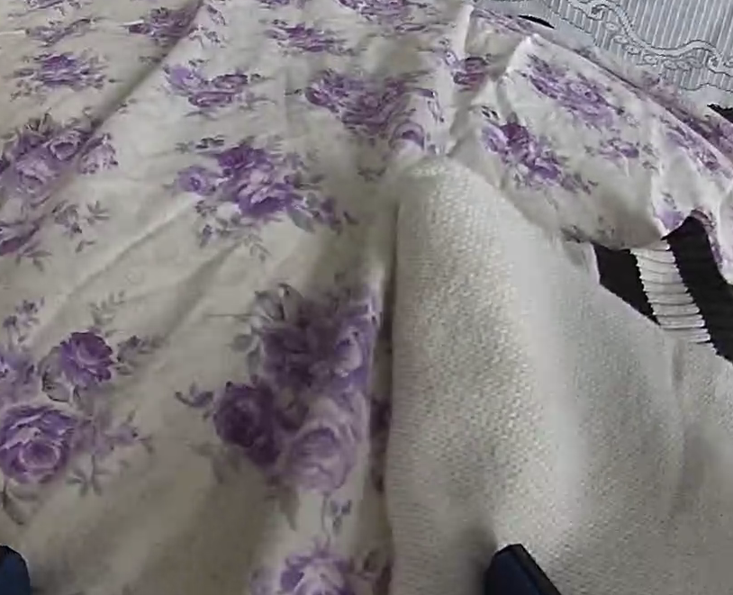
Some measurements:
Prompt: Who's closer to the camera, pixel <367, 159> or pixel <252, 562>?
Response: pixel <252, 562>

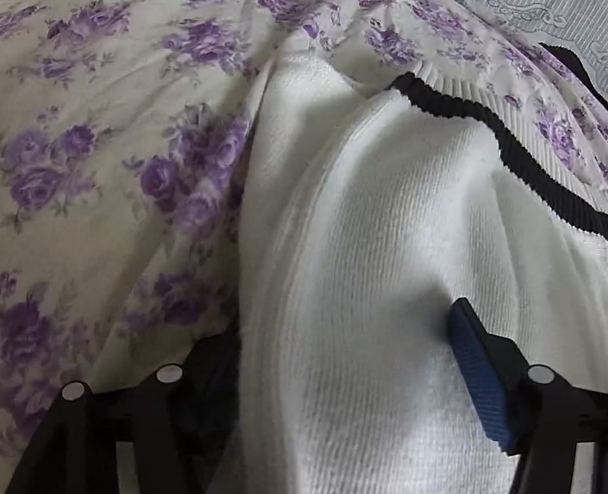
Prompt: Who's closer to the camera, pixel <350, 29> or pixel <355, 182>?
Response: pixel <355, 182>

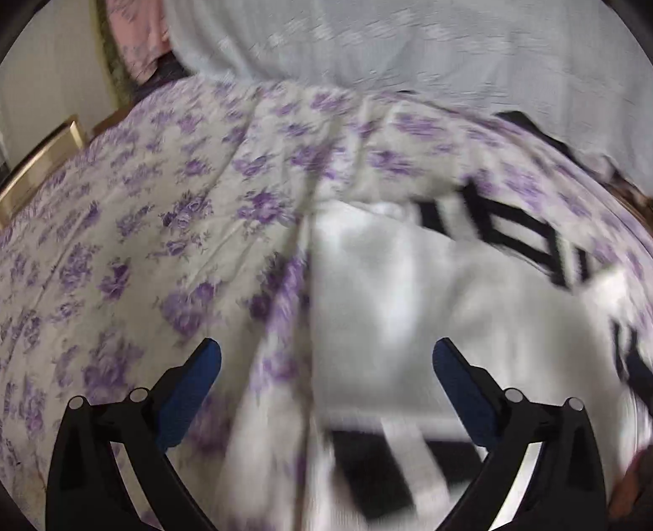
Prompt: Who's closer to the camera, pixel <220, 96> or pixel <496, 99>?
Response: pixel <496, 99>

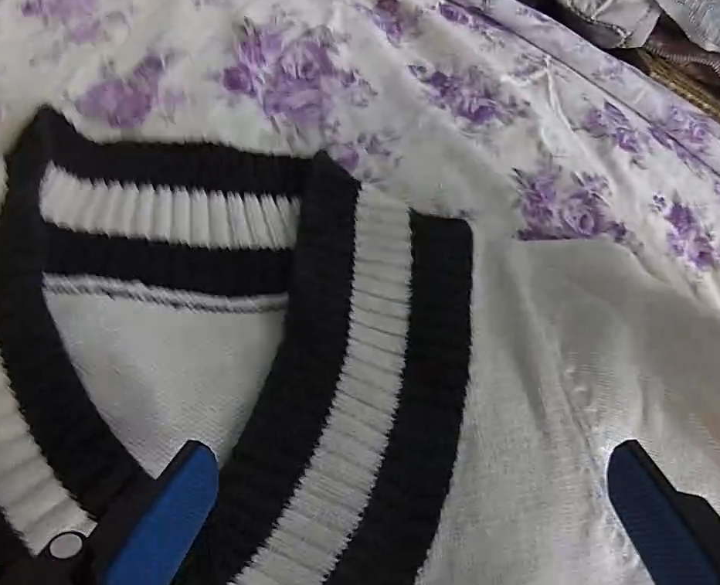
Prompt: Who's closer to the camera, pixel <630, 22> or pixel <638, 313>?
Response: pixel <638, 313>

